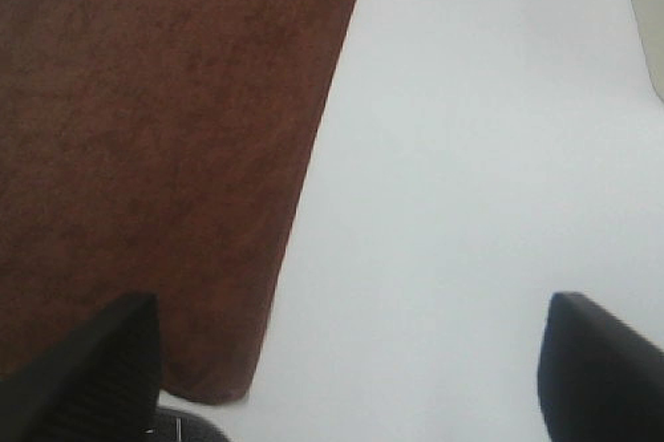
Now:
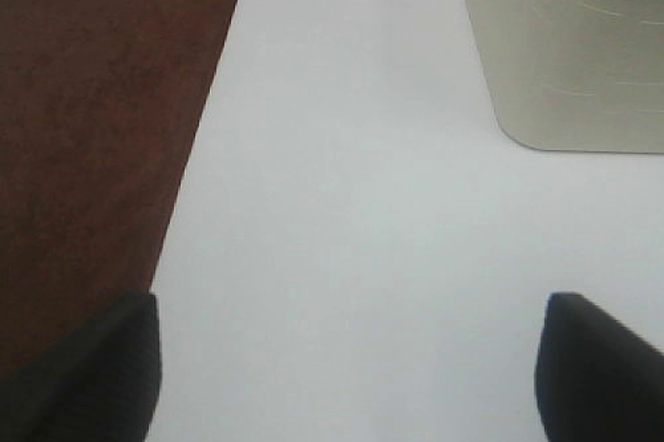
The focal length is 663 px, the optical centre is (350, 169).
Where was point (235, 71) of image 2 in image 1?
[368, 28]
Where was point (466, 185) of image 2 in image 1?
[615, 156]
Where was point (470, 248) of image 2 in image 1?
[617, 226]
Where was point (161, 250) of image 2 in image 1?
[296, 211]
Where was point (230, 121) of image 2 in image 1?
[363, 81]
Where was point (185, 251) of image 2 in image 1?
[319, 213]
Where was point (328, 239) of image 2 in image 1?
[463, 209]
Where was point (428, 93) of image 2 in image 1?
[573, 53]
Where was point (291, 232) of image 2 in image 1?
[424, 200]
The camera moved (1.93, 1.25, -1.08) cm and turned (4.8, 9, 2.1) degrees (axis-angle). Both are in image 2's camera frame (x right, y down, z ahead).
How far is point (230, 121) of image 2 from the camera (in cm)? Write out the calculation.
In image 1: (363, 81)
Lens distortion: small
Without the rotation = (363, 81) rotated by (-4.8, -9, -2.1) degrees = (256, 138)
Parallax in x = 256 − 230 = 26 px
Pixels from centre = 256 − 350 = -94 px
Depth = (focal length × move right − pixels from centre × move ahead) / parallax = (663 × 1.93 − (-94) × (-1.08)) / 26 = (1279.59 − 101.52) / 26 = 1178.07 / 26 = 45.3 cm
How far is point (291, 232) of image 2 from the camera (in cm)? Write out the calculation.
In image 1: (424, 200)
Lens distortion: small
Without the rotation = (424, 200) rotated by (-4.8, -9, -2.1) degrees = (322, 255)
Parallax in x = 322 − 291 = 31 px
Pixels from centre = 322 − 350 = -28 px
Depth = (focal length × move right − pixels from centre × move ahead) / parallax = (663 × 1.93 − (-28) × (-1.08)) / 31 = (1279.59 − 30.24) / 31 = 1249.35 / 31 = 40.3 cm
